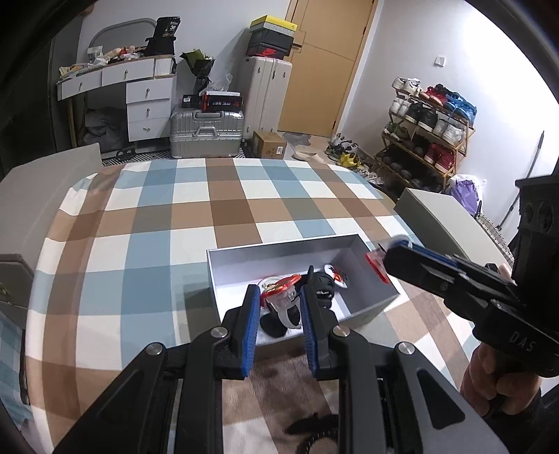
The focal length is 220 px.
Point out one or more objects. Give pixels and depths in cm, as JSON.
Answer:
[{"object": "checked cloth", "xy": [147, 223], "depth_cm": 27.6}, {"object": "open white box", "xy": [349, 244], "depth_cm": 26.7}]

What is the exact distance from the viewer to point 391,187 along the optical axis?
1.496m

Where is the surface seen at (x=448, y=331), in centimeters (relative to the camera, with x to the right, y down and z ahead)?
(27.1, 15.0, 24.4)

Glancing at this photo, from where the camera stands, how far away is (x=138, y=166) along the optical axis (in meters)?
0.373

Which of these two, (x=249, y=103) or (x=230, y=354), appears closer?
(x=230, y=354)

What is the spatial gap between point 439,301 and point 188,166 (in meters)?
0.553

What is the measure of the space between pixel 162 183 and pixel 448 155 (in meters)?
1.522

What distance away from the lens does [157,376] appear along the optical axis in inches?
2.01

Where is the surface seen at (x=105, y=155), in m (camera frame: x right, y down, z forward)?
(-1.342, -0.640, 1.151)

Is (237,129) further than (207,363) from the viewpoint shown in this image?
Yes

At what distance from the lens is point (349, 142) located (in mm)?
1910

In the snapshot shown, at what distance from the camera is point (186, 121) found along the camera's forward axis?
42.48 inches

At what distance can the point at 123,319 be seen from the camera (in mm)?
174

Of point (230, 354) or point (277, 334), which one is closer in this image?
point (230, 354)

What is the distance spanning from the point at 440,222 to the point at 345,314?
35.0cm

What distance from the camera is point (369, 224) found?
395mm

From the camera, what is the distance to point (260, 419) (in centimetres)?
14.2

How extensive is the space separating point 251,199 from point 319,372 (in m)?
0.331
